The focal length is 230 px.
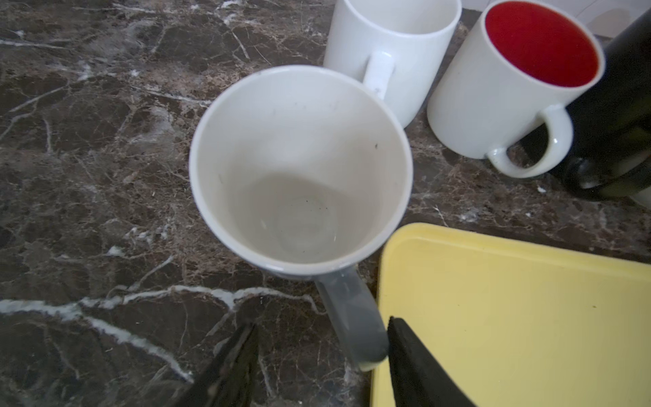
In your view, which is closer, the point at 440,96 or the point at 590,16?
the point at 440,96

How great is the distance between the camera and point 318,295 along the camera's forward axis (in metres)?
0.162

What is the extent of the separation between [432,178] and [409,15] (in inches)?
4.81

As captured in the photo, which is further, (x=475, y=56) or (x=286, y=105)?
(x=475, y=56)

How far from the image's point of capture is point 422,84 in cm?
16.7

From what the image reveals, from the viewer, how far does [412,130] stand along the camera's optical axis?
0.221 metres

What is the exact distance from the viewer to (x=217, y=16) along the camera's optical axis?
25.5cm

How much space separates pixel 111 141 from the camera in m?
0.191

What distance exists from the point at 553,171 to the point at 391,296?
0.632 feet

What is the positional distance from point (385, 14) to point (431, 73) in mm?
61

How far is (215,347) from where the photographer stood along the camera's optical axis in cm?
14.6

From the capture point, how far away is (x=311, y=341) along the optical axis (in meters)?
0.152

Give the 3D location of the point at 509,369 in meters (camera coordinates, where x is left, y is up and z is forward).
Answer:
(-0.126, -0.104, 0.152)

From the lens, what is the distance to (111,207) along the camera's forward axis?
17.3 cm

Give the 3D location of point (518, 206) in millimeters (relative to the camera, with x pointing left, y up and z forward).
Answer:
(-172, -2, 200)

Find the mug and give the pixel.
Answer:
(299, 177)

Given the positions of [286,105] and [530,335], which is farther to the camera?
[530,335]

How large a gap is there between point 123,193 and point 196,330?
4.54 inches
